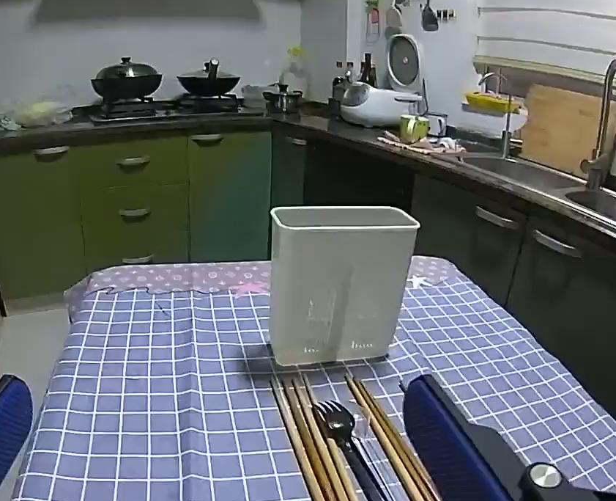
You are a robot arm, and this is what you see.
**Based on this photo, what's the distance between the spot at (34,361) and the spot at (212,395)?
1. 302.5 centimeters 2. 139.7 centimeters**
2.

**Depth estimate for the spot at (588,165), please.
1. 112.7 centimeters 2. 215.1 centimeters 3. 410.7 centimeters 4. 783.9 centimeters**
1.

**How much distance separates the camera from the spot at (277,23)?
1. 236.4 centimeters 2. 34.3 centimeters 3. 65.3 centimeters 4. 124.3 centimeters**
1.

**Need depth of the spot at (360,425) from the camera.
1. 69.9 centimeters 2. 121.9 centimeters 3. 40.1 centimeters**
3.

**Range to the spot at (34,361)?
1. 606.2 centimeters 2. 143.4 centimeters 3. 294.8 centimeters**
2.

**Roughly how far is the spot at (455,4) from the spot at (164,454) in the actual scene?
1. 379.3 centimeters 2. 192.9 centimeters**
2.

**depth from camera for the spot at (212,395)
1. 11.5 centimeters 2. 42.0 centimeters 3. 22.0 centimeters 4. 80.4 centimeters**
2.

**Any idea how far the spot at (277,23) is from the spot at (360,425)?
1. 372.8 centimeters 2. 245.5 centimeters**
2.

